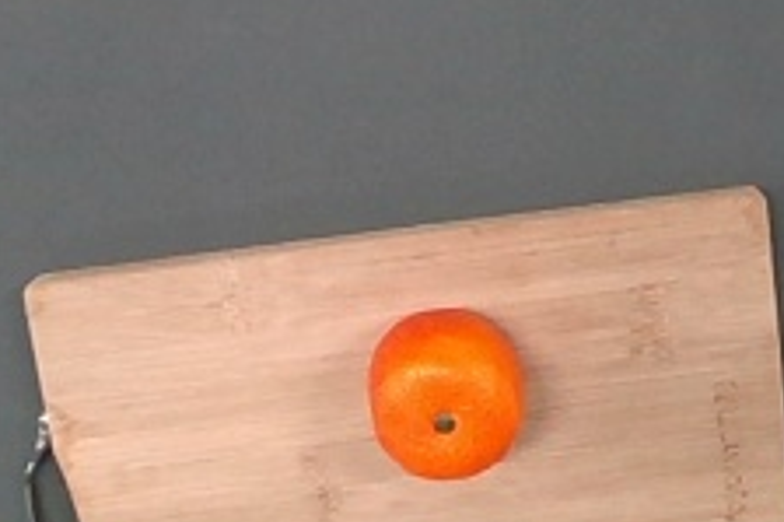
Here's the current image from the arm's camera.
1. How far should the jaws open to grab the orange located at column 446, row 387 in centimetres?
6.4
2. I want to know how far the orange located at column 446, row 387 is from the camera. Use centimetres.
55.2
